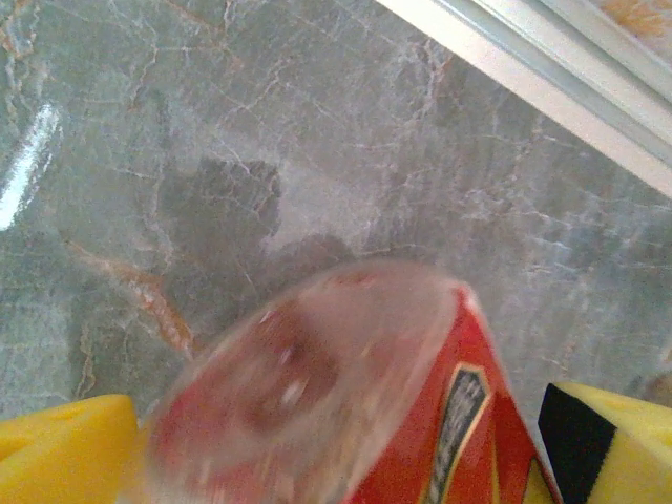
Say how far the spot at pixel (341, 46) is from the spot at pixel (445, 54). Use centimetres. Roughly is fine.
Estimated: 3cm.
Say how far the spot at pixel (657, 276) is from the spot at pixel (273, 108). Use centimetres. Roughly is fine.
Estimated: 15cm.
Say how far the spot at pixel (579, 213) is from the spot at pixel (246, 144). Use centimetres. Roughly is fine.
Estimated: 11cm.
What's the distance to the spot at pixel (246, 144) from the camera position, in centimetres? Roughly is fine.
That's 11cm.
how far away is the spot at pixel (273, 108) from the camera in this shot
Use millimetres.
Roughly 112mm from the viewpoint.
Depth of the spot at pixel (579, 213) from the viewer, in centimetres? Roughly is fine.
The spot at pixel (579, 213) sits about 14cm away.
